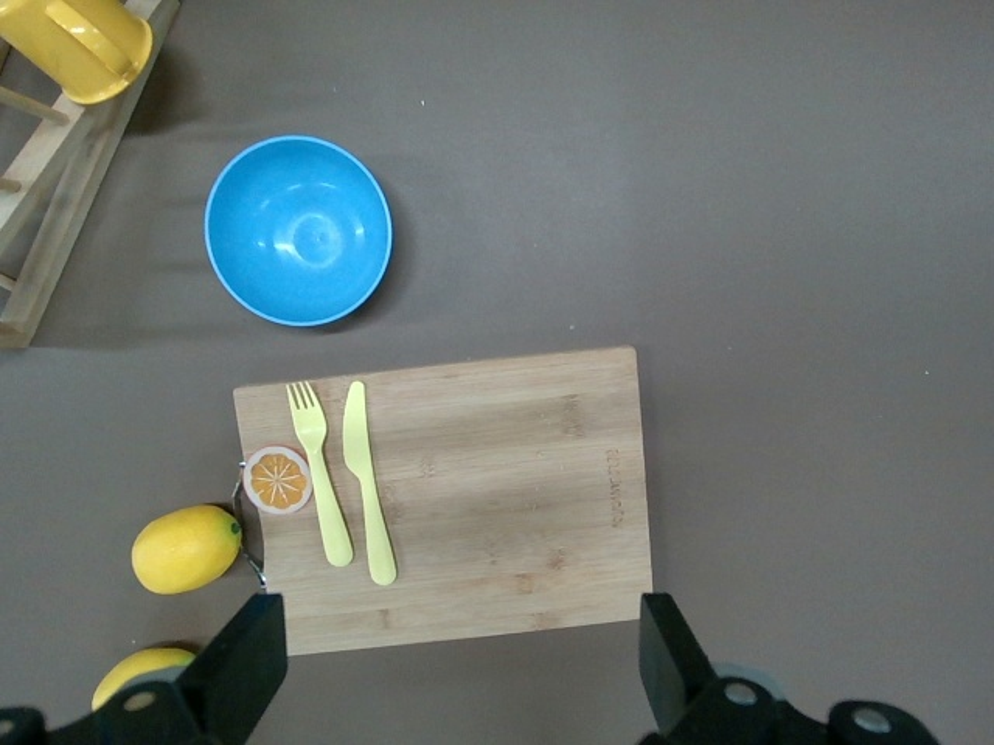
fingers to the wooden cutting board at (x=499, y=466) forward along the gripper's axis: 13 inches
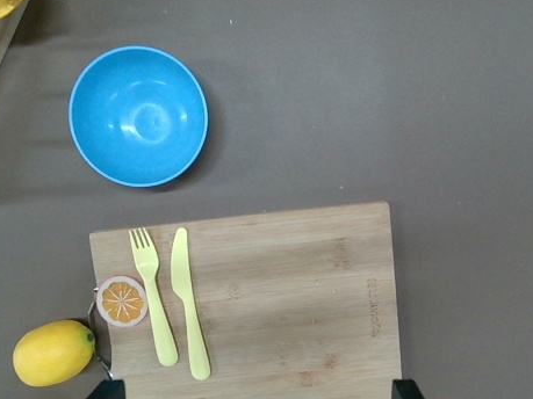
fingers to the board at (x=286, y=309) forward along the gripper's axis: 13 inches
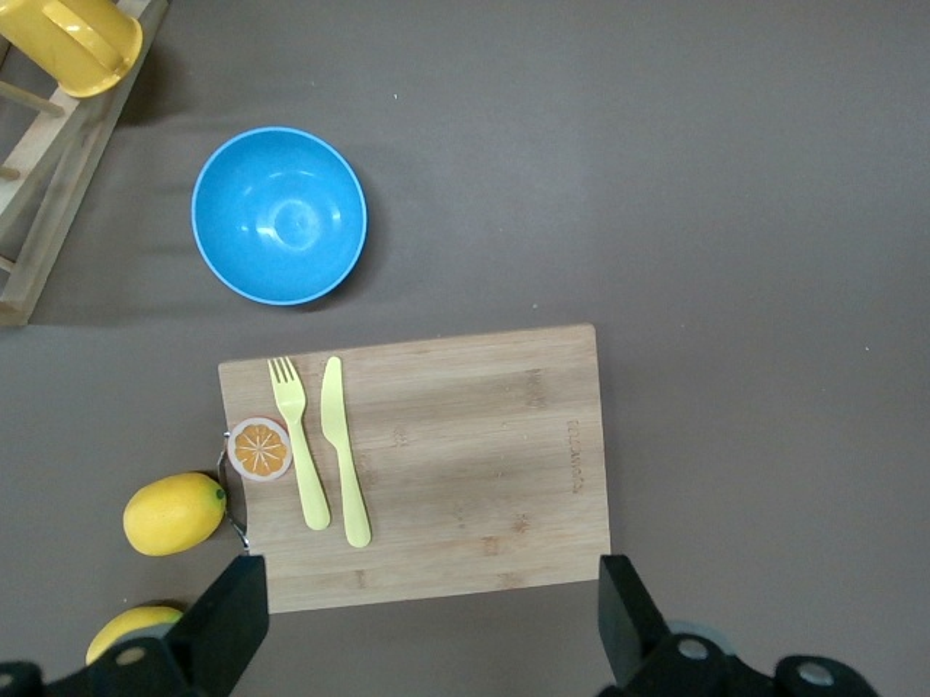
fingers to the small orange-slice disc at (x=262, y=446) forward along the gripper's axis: 13 inches
